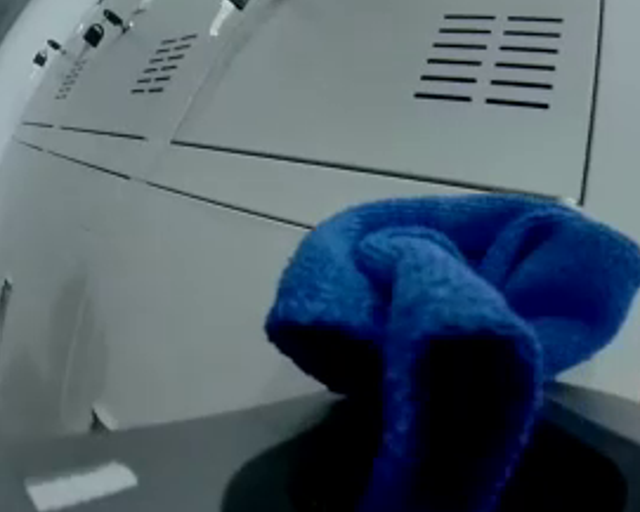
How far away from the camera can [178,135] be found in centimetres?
25.2

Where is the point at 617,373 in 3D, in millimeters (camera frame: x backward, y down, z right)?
(-87, 44, 90)

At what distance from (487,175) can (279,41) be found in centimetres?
17.7

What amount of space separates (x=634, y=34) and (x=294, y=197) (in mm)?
184

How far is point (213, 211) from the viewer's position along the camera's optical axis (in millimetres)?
208

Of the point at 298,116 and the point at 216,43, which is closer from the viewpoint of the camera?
the point at 298,116

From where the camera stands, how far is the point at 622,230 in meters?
0.093

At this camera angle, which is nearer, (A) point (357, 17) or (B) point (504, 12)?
(B) point (504, 12)

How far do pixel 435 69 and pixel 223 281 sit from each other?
148 millimetres

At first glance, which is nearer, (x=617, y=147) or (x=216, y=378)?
(x=617, y=147)

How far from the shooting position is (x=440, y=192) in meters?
0.136

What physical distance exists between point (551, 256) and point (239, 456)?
84 millimetres

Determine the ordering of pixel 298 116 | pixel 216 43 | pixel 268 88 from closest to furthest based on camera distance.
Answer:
1. pixel 298 116
2. pixel 268 88
3. pixel 216 43

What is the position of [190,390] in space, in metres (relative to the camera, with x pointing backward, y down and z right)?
(-0.188, 0.066, -0.067)

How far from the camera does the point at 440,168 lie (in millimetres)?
139

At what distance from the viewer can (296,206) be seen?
6.91 inches

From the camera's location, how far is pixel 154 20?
0.368m

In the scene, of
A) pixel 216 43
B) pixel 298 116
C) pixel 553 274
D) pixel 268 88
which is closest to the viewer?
pixel 553 274

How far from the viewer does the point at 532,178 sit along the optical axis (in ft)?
0.379

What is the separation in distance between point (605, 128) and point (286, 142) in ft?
0.512

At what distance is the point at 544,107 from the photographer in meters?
0.118

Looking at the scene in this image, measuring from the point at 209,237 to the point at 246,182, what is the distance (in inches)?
1.39

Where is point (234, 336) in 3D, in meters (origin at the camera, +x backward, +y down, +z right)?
(-0.178, 0.037, -0.040)
